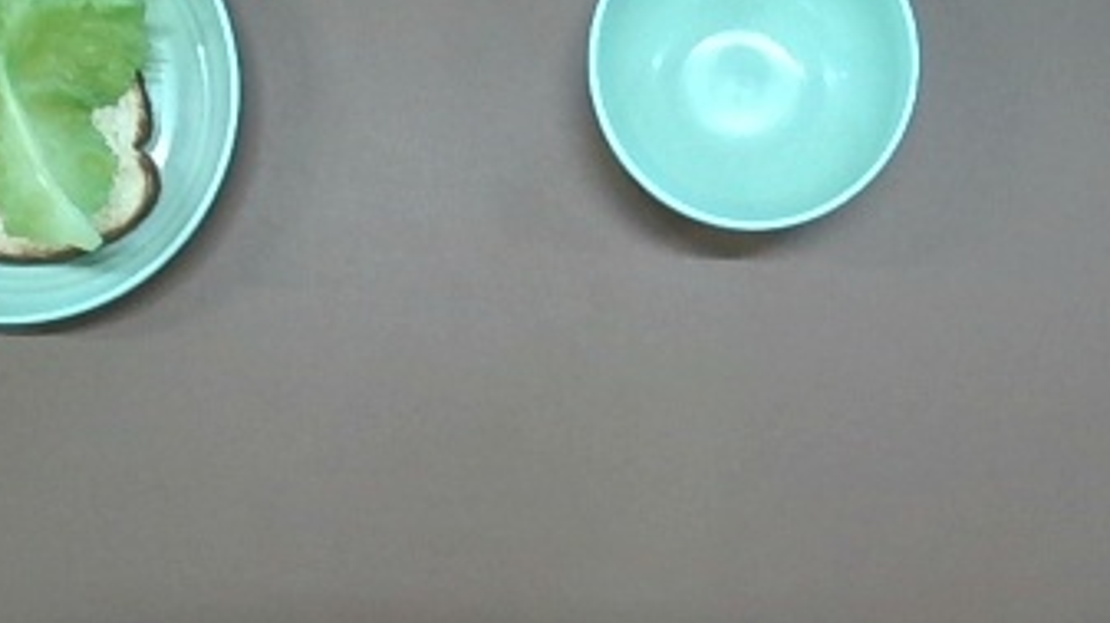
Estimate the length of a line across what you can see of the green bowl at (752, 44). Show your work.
Real size ~ 13.5 cm
Edge pixels: (591, 60), (917, 60)
Size in pixels = 917 - 591 = 326 px
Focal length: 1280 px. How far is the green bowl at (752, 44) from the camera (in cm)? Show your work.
Depth = focal length * real size / size in pixels = 1280 * 13.5 / 326 = 53.0 cm
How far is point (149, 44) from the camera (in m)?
0.543
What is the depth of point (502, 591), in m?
0.584
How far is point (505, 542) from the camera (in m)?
0.582
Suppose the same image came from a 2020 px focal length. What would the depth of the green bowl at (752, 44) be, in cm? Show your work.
Depth = focal length * real size / size in pixels = 2020 * 13.5 / 326 = 83.7 cm
